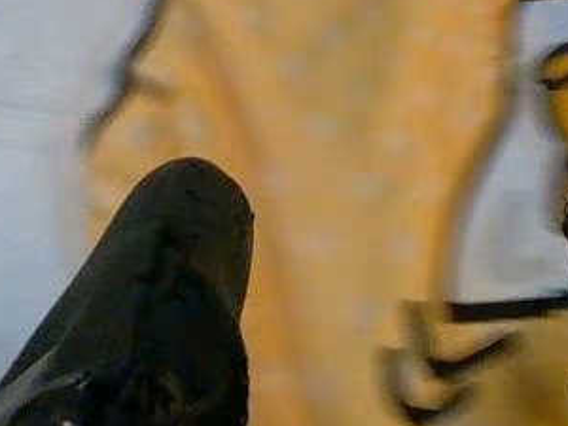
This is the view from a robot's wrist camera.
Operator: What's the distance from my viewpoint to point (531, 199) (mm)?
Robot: Maybe 260 mm.
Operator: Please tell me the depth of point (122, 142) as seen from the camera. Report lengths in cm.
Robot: Roughly 30.3 cm.
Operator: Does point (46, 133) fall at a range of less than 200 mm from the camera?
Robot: Nope
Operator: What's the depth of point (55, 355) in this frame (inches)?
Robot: That's 2.7 in.
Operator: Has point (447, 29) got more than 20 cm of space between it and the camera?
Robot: Yep
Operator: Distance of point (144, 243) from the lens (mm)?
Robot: It's 80 mm away.
